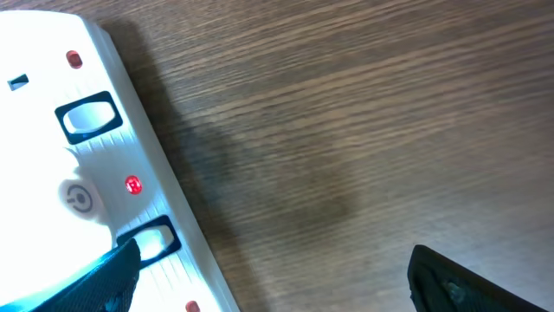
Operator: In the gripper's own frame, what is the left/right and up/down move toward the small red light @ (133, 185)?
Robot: 0.055 meters left, then 0.015 meters up
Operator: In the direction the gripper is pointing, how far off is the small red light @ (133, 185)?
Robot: 0.023 meters
